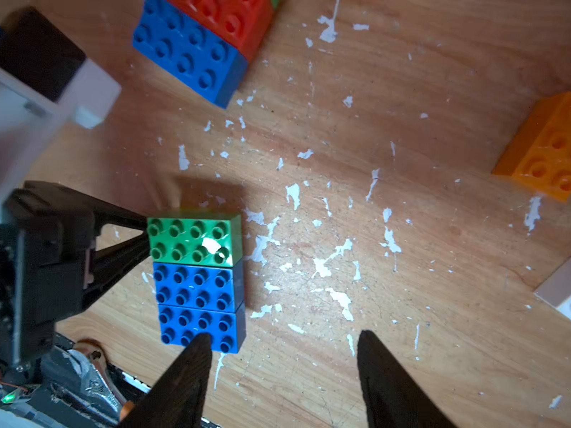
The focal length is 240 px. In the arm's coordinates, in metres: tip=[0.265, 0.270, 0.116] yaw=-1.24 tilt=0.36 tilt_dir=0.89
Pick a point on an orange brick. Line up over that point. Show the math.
Orange brick: at (569, 130)
Going straight down, the gripper lands at: (311, 255)
Offset right in the image ≈ 0.141 m
Offset up in the image ≈ 0.085 m
Image right, in the arm's axes = (cos(yaw), sin(yaw)) = (cos(-1.24), sin(-1.24)) = (0.325, -0.946)
Image up, in the arm's axes = (-sin(yaw), cos(yaw)) = (0.946, 0.325)
Move = offset right · image right + offset up · image up = 0.141 · (0.325, -0.946) + 0.085 · (0.946, 0.325) = (0.126, -0.106) m
Target = tip + move = (0.265, 0.270) + (0.126, -0.106) = (0.391, 0.164) m
Distance to move = √(0.126² + (-0.106)²) = 0.165 m
Lined up already (within 0.02 m)? 0.165 ≥ 0.02, so no
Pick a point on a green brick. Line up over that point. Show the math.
Green brick: at (191, 238)
Going straight down, the gripper lands at: (311, 255)
Offset right in the image ≈ -0.079 m
Offset up in the image ≈ 0.020 m
Image right, in the arm's axes = (cos(yaw), sin(yaw)) = (cos(-1.24), sin(-1.24)) = (0.325, -0.946)
Image up, in the arm's axes = (-sin(yaw), cos(yaw)) = (0.946, 0.325)
Move = offset right · image right + offset up · image up = -0.079 · (0.325, -0.946) + 0.020 · (0.946, 0.325) = (-0.007, 0.081) m
Target = tip + move = (0.265, 0.270) + (-0.007, 0.081) = (0.258, 0.351) m
Distance to move = √((-0.007)² + 0.081²) = 0.081 m
Lined up already (within 0.02 m)? 0.081 ≥ 0.02, so no
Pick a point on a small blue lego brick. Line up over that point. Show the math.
Small blue lego brick: at (184, 48)
Going straight down, the gripper lands at: (311, 255)
Offset right in the image ≈ -0.075 m
Offset up in the image ≈ 0.132 m
Image right, in the arm's axes = (cos(yaw), sin(yaw)) = (cos(-1.24), sin(-1.24)) = (0.325, -0.946)
Image up, in the arm's axes = (-sin(yaw), cos(yaw)) = (0.946, 0.325)
Move = offset right · image right + offset up · image up = -0.075 · (0.325, -0.946) + 0.132 · (0.946, 0.325) = (0.100, 0.114) m
Target = tip + move = (0.265, 0.270) + (0.100, 0.114) = (0.365, 0.384) m
Distance to move = √(0.100² + 0.114²) = 0.152 m
Lined up already (within 0.02 m)? 0.152 ≥ 0.02, so no
